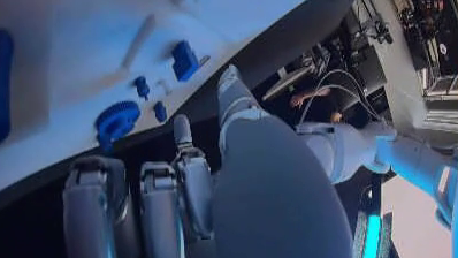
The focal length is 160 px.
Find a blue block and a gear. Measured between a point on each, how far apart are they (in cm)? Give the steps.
Blue block: pixel (185, 59), depth ≈ 13.4 cm
Gear: pixel (117, 118), depth ≈ 16.4 cm
Difference in the image plane ≈ 10.2 cm
Depth difference = 16.4 − 13.4 = 3.0 cm
Straight-line distance = √(difference in the image plane² + depth difference²) = √(10.2² + 3.0²) = 10.6 cm
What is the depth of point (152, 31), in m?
0.098
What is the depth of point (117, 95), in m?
0.146
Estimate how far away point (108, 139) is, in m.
0.188
